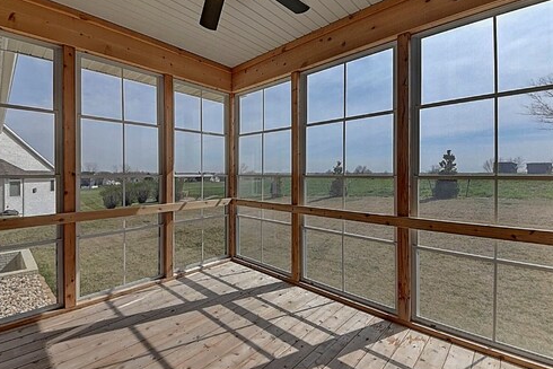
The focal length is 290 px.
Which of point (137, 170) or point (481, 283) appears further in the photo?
point (137, 170)

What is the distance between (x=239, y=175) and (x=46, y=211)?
2.36 metres

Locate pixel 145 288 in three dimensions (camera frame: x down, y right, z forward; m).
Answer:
(1.18, -1.52, 3.23)

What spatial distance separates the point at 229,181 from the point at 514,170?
10.5 feet

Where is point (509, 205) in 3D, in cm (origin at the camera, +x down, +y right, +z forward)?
(15, 168, 222)

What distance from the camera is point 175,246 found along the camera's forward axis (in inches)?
141

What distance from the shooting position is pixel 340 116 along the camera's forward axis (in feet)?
10.2

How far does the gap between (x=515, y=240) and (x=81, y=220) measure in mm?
3573

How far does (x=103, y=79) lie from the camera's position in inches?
113

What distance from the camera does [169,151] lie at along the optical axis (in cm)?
341

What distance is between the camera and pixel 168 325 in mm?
2521

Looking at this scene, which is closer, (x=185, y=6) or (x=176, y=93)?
(x=185, y=6)

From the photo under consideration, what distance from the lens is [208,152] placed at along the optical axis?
4002 millimetres

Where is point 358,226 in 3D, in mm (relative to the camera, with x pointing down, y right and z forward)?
(415, 815, 3013)

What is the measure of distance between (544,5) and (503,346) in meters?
2.43

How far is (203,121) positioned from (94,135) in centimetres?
145

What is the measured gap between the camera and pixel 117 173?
3.00 meters

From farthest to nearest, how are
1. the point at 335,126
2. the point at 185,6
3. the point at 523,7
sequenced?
the point at 335,126 → the point at 185,6 → the point at 523,7

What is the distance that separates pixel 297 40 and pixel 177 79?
1546 mm

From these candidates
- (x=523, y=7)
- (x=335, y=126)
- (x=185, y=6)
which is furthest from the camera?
(x=335, y=126)

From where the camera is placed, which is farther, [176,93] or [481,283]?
[176,93]

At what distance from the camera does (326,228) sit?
3.29 m

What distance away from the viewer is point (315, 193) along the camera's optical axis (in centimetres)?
335
